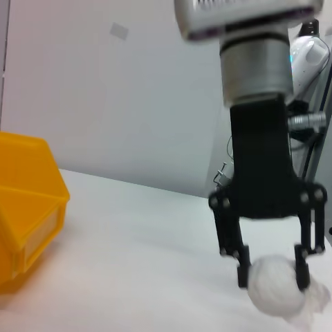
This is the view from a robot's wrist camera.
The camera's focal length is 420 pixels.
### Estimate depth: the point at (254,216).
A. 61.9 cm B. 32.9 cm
B.

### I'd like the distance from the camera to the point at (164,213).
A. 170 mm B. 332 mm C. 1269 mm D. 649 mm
D.

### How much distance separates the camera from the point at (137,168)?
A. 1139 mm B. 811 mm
B.

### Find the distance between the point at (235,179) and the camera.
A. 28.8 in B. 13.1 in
B.

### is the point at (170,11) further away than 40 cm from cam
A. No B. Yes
B.

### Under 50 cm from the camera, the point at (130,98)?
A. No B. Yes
A.

